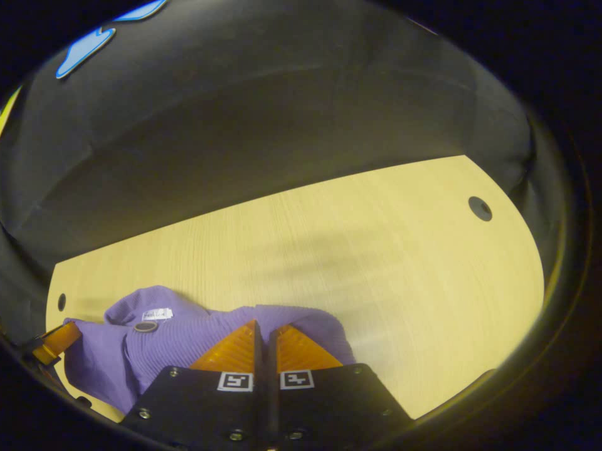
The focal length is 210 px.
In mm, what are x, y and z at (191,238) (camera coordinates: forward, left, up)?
(321, 195, -26)

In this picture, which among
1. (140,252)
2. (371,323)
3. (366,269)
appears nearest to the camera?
(371,323)

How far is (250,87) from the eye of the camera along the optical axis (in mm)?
195

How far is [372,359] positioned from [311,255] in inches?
6.95

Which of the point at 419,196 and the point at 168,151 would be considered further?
the point at 419,196

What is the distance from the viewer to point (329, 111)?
0.26 m

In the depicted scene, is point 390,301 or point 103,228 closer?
point 390,301

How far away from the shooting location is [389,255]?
0.26m

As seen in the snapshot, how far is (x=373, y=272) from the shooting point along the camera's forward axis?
24.6cm

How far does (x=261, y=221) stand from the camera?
1.080ft

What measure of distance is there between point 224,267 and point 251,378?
0.756 ft

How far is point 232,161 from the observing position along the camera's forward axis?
0.29m

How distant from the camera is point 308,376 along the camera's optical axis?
6.5 centimetres

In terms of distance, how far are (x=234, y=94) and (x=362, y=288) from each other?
1.060 ft

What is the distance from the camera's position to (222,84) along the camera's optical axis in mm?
180

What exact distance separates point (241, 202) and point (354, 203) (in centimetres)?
20.5

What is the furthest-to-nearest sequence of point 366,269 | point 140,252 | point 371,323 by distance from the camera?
point 140,252 > point 366,269 > point 371,323

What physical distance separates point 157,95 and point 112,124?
0.09 meters

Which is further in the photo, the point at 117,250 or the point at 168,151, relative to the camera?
the point at 117,250

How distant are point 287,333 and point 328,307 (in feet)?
0.38

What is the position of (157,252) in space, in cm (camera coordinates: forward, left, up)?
(30.7, 27.0, -5.9)

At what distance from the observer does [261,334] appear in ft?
0.40

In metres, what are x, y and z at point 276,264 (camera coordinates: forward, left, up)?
(0.269, 0.033, -0.061)
